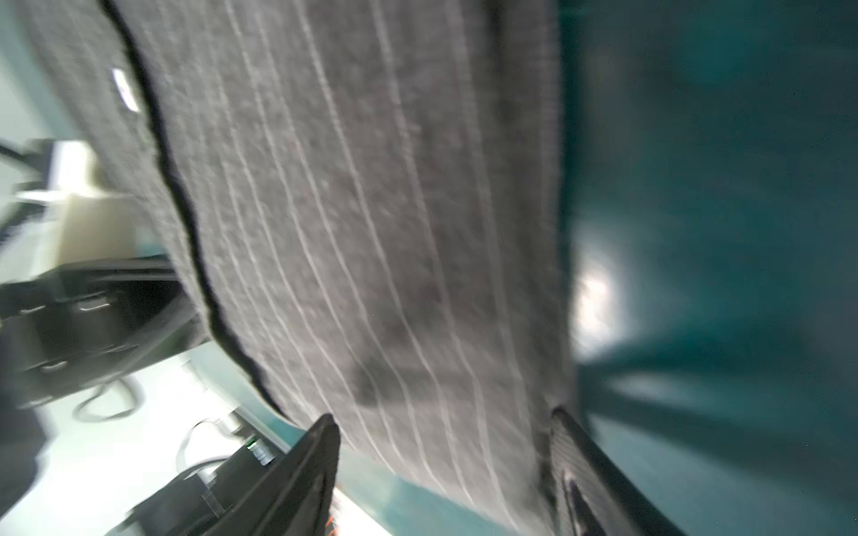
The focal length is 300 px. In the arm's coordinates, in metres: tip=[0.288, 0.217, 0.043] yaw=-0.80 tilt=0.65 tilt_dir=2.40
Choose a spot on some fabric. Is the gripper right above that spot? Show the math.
Fabric: at (341, 92)
Going straight down, the gripper lands at: (458, 395)
Error right in the picture ≈ -0.021 m
Error up in the picture ≈ 0.087 m
Picture right, in the arm's axes = (cos(yaw), sin(yaw)) = (cos(-0.80), sin(-0.80)) = (0.697, -0.717)
Picture up, in the arm's axes = (-sin(yaw), cos(yaw)) = (0.717, 0.697)
Move = error right × picture right + error up × picture up = -0.021 × (0.697, -0.717) + 0.087 × (0.717, 0.697) = (0.048, 0.076) m
Target = tip + move = (0.288, 0.217) + (0.048, 0.076) = (0.336, 0.293) m
Distance to move = √(0.048² + 0.076²) = 0.090 m
Lined up (within 0.02 m)? 0.090 ≥ 0.02, so no
